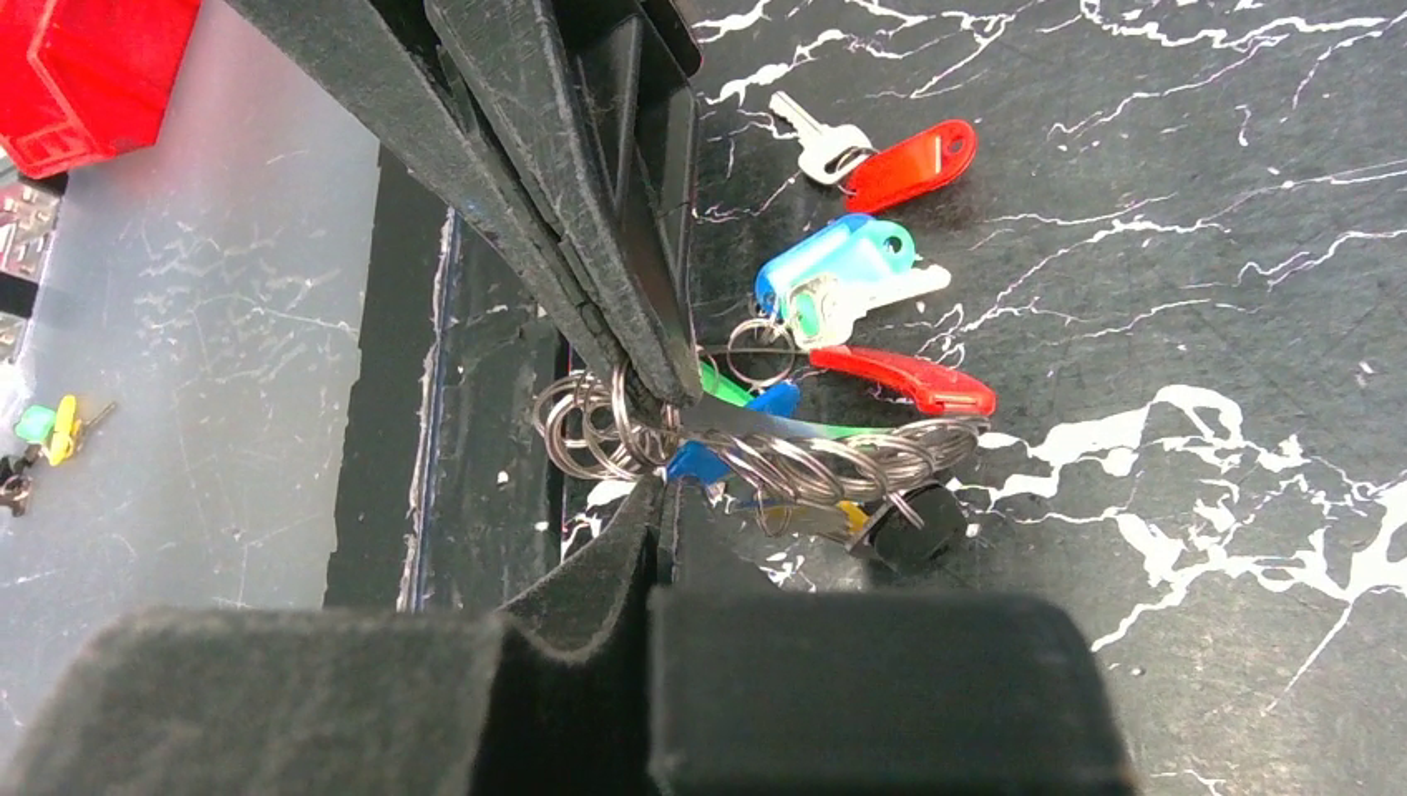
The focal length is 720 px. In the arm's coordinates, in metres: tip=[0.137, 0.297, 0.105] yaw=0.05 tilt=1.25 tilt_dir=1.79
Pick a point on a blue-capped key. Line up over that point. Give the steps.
Blue-capped key: pixel (696, 463)
Spot straight below the gripper: (804, 547)
Offset right in the picture: about 0.007 m (measured in the arm's xy plane; from this camera angle, the point appears left of the landing spot)
Offset up in the picture: about 0.005 m
Picture right, in the arm's axes = (cos(yaw), sin(yaw)) = (cos(0.05), sin(0.05)) = (0.999, 0.050)
Picture up, in the arm's axes = (-sin(yaw), cos(yaw)) = (-0.050, 0.999)
Move = offset right * picture right + offset up * picture up = 0.007 * (0.999, 0.050) + 0.005 * (-0.050, 0.999) = (0.007, 0.005) m
New position = tip + move = (0.137, 0.297) + (0.007, 0.005) = (0.144, 0.302) m
Length of the move = sqrt(0.007^2 + 0.005^2) = 0.009 m
Already lined up (within 0.02 m)? 0.009 < 0.02, so yes
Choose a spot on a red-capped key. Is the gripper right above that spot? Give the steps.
Red-capped key: pixel (921, 165)
Spot straight below the gripper: (804, 547)
Offset right in the picture: about 0.051 m
Offset up in the picture: about 0.116 m
Picture right, in the arm's axes = (cos(yaw), sin(yaw)) = (cos(0.05), sin(0.05)) = (0.999, 0.050)
Picture up, in the arm's axes = (-sin(yaw), cos(yaw)) = (-0.050, 0.999)
Move = offset right * picture right + offset up * picture up = 0.051 * (0.999, 0.050) + 0.116 * (-0.050, 0.999) = (0.045, 0.118) m
New position = tip + move = (0.137, 0.297) + (0.045, 0.118) = (0.182, 0.415) m
Length of the move = sqrt(0.045^2 + 0.118^2) = 0.126 m
Lined up (within 0.02 m)? 0.126 >= 0.02, so no
